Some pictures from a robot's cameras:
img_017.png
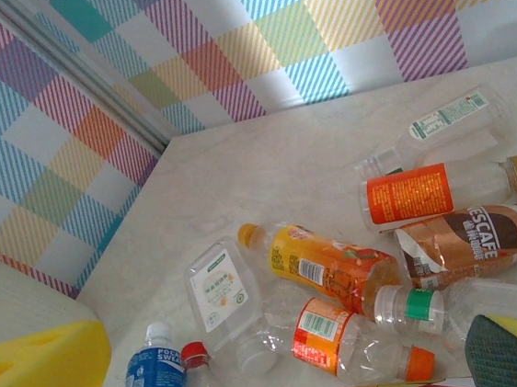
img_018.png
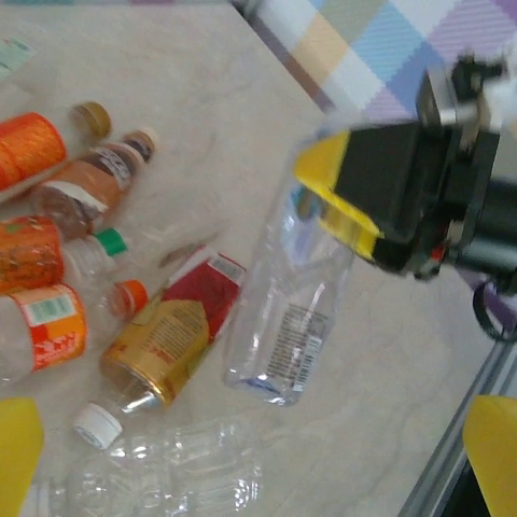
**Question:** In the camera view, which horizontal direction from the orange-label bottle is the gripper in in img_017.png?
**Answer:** left

